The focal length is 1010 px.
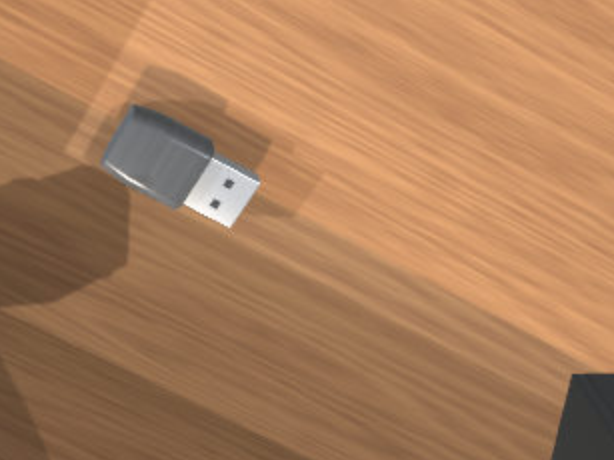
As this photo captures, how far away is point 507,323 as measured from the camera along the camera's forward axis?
0.241 meters

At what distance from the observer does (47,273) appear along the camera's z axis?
0.221m

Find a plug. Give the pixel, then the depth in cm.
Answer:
(177,167), 20.4 cm

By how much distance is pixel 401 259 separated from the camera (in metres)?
0.230

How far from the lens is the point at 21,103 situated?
202 millimetres

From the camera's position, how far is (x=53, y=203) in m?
0.213

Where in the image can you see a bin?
[365,5]
